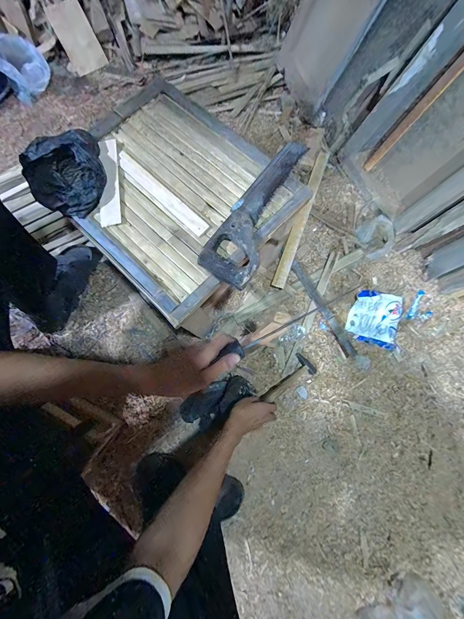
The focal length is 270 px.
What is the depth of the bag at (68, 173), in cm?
47.8
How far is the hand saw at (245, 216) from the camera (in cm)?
47.0
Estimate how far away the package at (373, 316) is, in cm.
78.9
